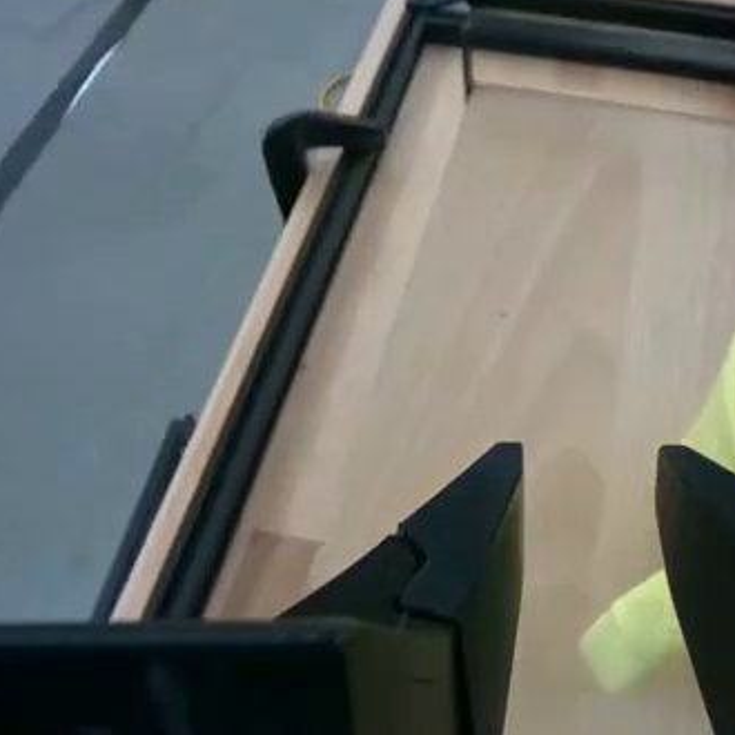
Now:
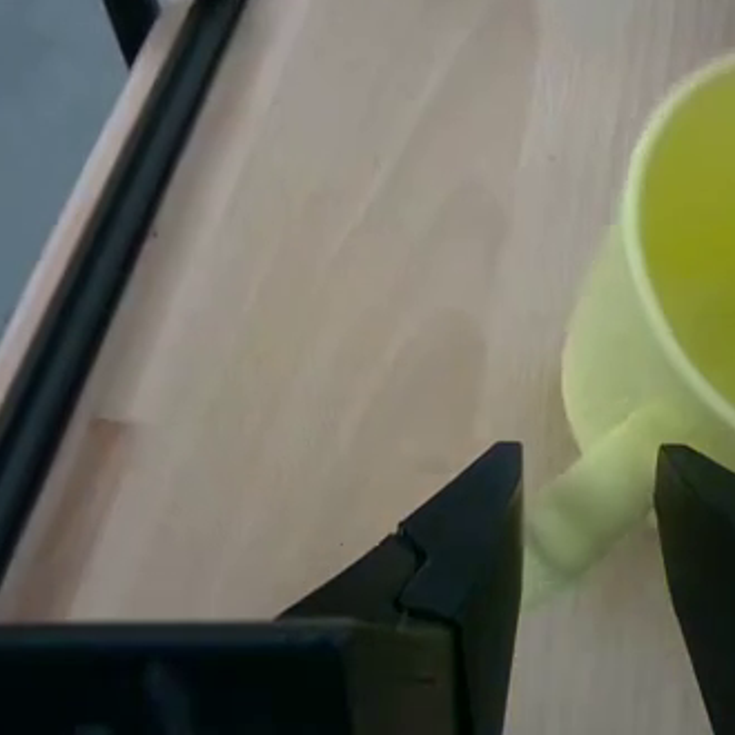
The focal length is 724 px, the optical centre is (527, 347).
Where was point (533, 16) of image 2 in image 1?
[637, 176]
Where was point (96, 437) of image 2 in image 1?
[257, 549]
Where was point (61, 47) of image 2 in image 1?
[213, 179]
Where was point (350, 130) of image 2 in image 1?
[482, 289]
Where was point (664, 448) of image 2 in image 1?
on the gripper
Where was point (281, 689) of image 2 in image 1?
on the gripper
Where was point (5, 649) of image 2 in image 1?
on the gripper
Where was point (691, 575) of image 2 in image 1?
on the gripper
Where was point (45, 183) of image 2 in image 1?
[196, 298]
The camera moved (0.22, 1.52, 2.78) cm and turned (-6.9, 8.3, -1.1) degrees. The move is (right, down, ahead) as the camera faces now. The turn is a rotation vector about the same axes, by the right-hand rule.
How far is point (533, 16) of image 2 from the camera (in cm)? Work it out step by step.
Same point in image 1: (637, 176)
Lens distortion: small
With the camera's turn undone = (637, 176) rotated by (6.9, -8.3, 1.1) degrees = (537, 85)
Parallax in y = 85 - 16 = 69 px
Pixels from centre = 85 - 347 = -262 px
Depth = (focal length * move down - pixels from centre * move ahead) / parallax = (724 * 1.52 - (-262) * 2.78) / 69 = (1100.48 - (-728.36)) / 69 = 1828.84 / 69 = 26.5 cm
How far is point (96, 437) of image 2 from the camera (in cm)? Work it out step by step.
Same point in image 1: (257, 549)
Lens distortion: small
With the camera's turn undone = (257, 549) rotated by (6.9, -8.3, 1.1) degrees = (136, 461)
Parallax in x = 136 - 96 = 40 px
Pixels from centre = 136 - 527 = -391 px
Depth = (focal length * move right - pixels from centre * move ahead) / parallax = (724 * 0.22 - (-391) * 2.78) / 40 = (159.28 - (-1086.98)) / 40 = 1246.26 / 40 = 31.2 cm
